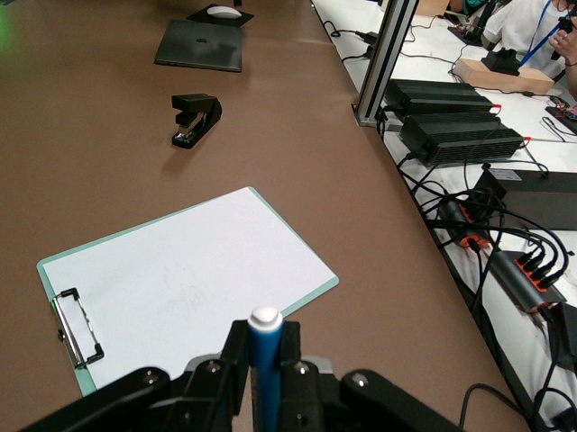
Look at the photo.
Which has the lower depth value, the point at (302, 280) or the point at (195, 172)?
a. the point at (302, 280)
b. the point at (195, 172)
a
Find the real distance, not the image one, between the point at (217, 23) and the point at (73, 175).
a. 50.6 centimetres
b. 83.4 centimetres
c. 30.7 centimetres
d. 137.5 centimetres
b
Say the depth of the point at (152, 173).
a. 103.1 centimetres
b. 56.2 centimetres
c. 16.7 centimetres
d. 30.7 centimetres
b
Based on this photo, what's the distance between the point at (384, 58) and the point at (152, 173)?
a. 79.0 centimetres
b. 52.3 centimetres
b
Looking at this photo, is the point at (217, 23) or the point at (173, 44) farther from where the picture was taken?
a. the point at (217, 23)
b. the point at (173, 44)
a
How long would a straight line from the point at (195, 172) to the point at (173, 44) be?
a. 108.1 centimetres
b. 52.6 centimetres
b
